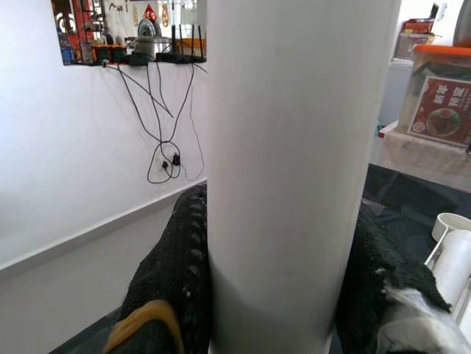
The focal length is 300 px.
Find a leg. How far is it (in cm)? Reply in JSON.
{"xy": [287, 169], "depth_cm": 5.3}
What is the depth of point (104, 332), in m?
0.317
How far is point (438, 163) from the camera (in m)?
0.963
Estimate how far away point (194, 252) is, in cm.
6.2
